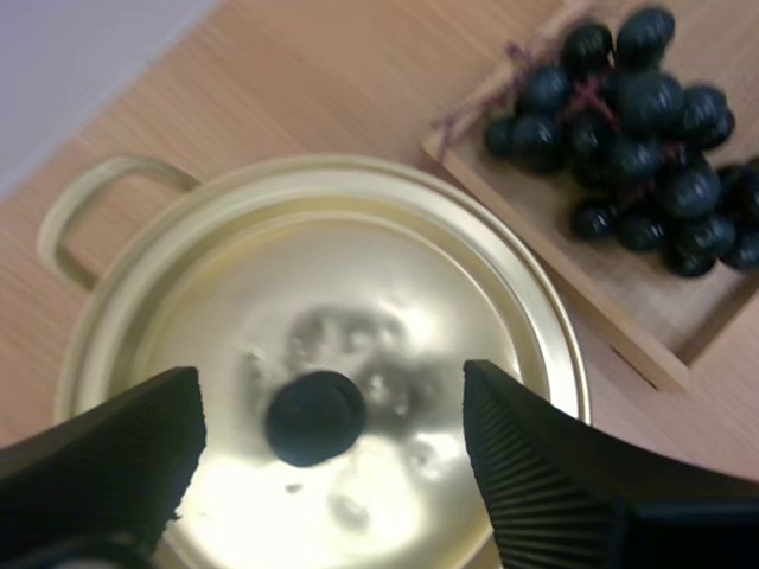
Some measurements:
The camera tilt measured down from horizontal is 81 degrees.
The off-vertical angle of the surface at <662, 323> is 89 degrees.
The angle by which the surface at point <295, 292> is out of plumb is 80 degrees.
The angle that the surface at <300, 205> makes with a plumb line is 53 degrees.
